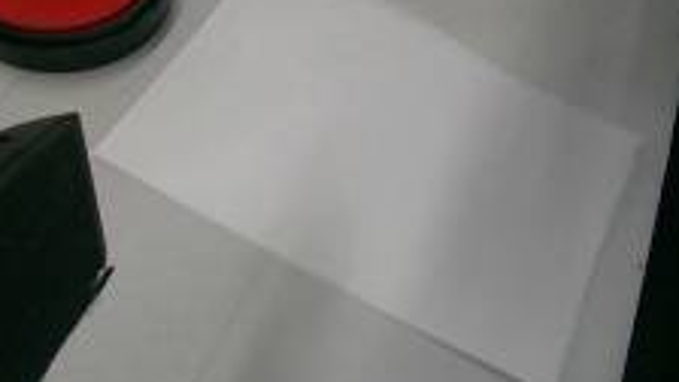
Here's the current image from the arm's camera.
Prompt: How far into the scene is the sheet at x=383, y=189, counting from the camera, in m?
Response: The depth is 0.205 metres.

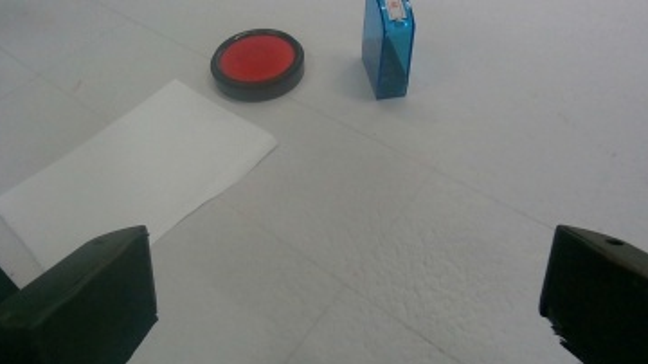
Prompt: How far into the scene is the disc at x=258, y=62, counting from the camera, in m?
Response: The depth is 0.284 metres.

